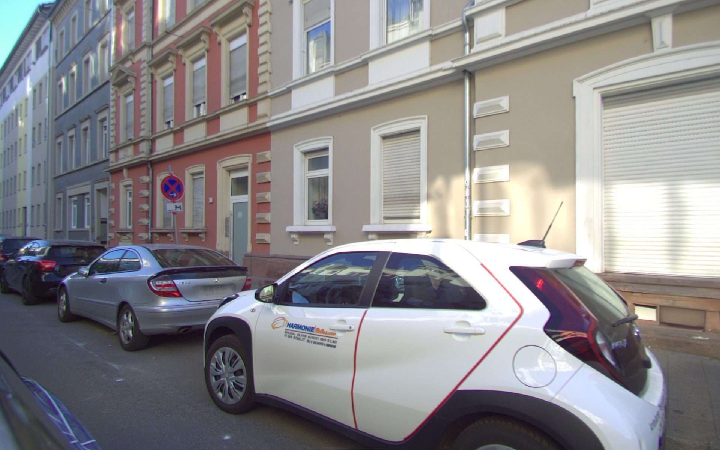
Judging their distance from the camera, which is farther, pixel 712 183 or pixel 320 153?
pixel 320 153

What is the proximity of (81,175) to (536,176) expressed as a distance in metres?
22.8

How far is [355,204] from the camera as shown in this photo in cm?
805

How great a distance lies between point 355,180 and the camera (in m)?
8.07

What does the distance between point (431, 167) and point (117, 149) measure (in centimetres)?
1484

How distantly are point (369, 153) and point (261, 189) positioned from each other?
3.68 meters

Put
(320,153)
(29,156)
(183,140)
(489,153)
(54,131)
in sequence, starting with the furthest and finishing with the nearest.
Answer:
(29,156) > (54,131) > (183,140) > (320,153) > (489,153)

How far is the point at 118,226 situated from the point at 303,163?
11.4 metres

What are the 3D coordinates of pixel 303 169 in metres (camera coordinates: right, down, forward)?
(-1.27, -1.30, 9.30)

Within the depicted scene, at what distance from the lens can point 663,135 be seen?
4868 millimetres

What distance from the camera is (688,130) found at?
4735 millimetres

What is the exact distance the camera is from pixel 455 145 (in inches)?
262

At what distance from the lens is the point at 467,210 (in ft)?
20.5

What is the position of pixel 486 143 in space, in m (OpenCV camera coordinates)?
(2.13, -1.26, 6.03)

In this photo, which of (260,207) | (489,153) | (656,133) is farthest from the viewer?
(260,207)

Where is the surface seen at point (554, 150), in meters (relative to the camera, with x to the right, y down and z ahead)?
(2.90, -1.03, 5.44)

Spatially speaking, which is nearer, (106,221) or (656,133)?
(656,133)

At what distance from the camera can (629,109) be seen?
5144mm

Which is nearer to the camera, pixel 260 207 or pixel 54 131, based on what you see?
pixel 260 207

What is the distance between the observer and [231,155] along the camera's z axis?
1103 cm

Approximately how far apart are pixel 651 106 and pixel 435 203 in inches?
130

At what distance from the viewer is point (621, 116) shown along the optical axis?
17.0 feet

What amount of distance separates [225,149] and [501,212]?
8.46m
